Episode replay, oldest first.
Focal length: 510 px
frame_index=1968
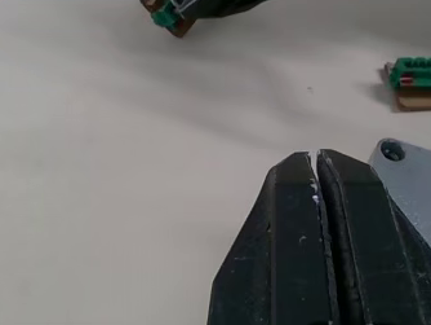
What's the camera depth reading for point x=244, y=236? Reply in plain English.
The camera sees point x=244, y=236 at a depth of 73 mm.
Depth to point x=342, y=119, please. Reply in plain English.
The distance from the camera to point x=342, y=119 is 230 mm.
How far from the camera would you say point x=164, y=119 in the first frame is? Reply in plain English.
Point x=164, y=119 in the first frame has a depth from the camera of 224 mm.
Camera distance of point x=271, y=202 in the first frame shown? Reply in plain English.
The picture puts point x=271, y=202 in the first frame shown at a depth of 75 mm.
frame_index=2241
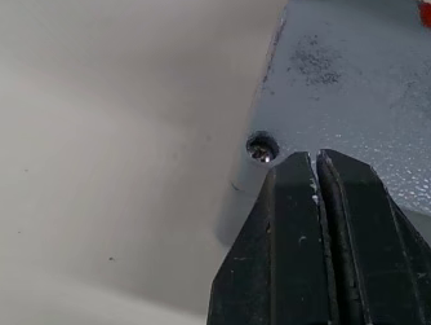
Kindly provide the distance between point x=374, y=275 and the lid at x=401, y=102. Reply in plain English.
In the real scene, point x=374, y=275 and the lid at x=401, y=102 are separated by 78 mm, point to point.
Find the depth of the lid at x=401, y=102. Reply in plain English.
The distance from the camera to the lid at x=401, y=102 comes out to 127 mm.
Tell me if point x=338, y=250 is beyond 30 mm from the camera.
Yes
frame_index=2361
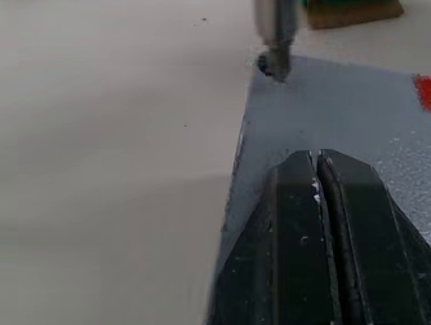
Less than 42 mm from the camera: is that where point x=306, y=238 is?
No
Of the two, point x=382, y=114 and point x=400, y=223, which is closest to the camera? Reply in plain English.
Depth-wise, of point x=382, y=114 and point x=400, y=223, the nearer is point x=400, y=223.
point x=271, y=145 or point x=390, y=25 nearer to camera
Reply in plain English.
In this photo, of point x=271, y=145 and point x=390, y=25, the one closer to the camera is point x=271, y=145.
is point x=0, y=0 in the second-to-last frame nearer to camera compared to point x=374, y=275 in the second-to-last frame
No
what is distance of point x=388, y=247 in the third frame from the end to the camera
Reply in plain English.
Looking through the camera, point x=388, y=247 in the third frame from the end is about 64 mm away.
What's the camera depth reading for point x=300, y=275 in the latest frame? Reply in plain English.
Point x=300, y=275 in the latest frame has a depth from the camera of 63 mm.
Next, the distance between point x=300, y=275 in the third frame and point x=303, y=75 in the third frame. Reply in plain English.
In the real scene, point x=300, y=275 in the third frame and point x=303, y=75 in the third frame are separated by 66 mm, point to point.
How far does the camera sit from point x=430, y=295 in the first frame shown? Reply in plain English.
The camera is separated from point x=430, y=295 in the first frame shown by 60 mm.
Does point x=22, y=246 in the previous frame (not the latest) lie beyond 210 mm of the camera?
No
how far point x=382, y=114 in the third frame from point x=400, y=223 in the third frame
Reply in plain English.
Taking depth into account, point x=382, y=114 in the third frame and point x=400, y=223 in the third frame are 47 mm apart.
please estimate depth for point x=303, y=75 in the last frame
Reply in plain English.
In camera coordinates, point x=303, y=75 in the last frame has a depth of 118 mm.
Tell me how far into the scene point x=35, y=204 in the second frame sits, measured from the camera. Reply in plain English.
The z-distance from the camera to point x=35, y=204 in the second frame is 158 mm.
